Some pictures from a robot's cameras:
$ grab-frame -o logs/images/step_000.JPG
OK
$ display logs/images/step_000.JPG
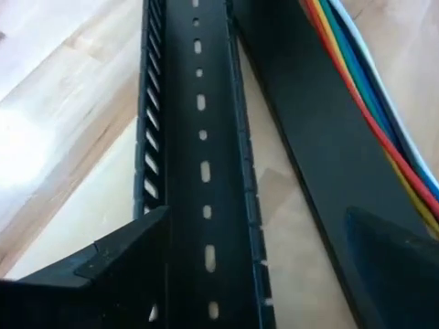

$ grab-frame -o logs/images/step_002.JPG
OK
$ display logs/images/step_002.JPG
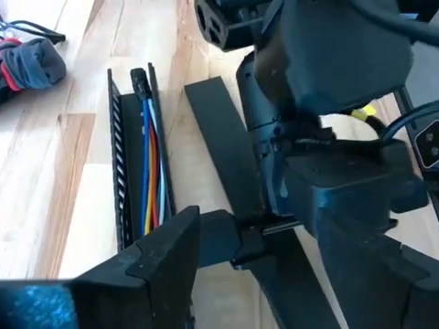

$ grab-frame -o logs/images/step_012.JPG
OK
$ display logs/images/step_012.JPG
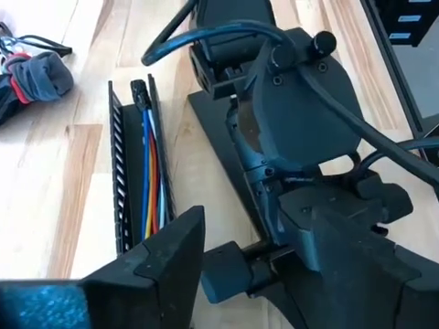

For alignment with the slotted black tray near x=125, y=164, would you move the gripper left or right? Left.
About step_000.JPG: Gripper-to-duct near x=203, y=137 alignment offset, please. 28mm left / 10mm up.
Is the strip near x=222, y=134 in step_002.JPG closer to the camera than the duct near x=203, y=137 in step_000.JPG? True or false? False.
